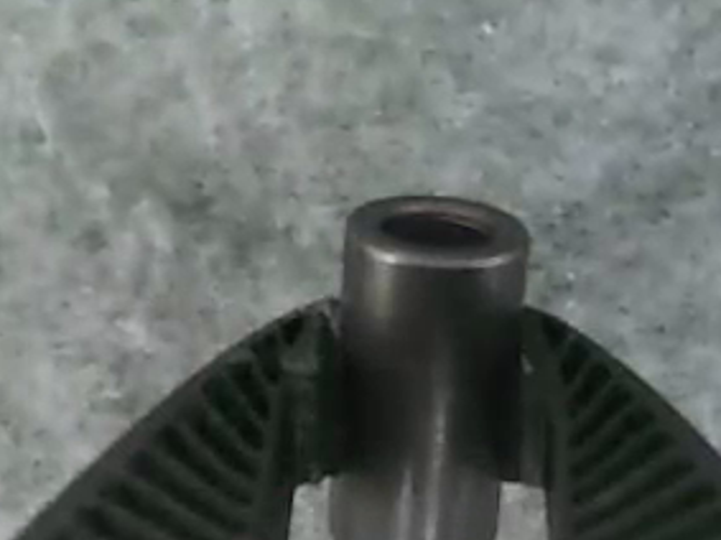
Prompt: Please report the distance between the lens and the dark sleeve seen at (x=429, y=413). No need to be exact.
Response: 5 inches

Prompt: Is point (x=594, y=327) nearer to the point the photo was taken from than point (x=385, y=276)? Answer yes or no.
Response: no

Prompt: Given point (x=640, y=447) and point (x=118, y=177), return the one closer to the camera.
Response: point (x=640, y=447)

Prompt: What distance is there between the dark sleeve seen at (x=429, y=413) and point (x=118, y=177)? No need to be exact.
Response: 2 inches

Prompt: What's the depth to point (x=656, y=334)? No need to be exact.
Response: 5 inches

